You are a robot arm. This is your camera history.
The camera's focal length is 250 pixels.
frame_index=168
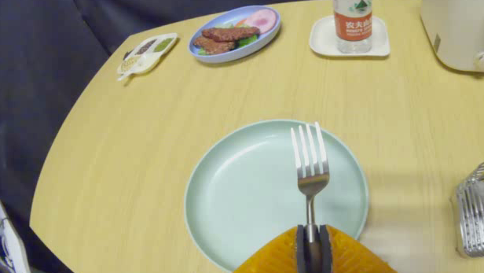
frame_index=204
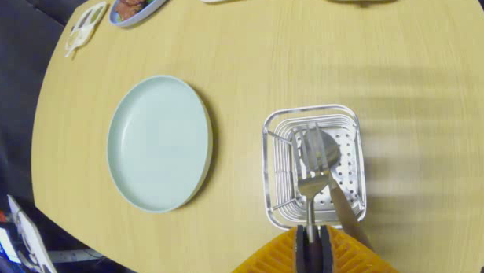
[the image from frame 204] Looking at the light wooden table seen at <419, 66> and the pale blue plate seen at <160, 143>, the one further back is the pale blue plate.
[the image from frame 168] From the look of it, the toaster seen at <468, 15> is 17.7 cm from the camera.
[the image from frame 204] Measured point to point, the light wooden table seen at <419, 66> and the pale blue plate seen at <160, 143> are 36.9 cm apart.
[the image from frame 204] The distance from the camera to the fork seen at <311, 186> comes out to 16.2 cm.
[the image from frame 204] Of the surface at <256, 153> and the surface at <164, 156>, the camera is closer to the surface at <256, 153>.
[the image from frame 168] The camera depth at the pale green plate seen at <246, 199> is 28.3 cm.
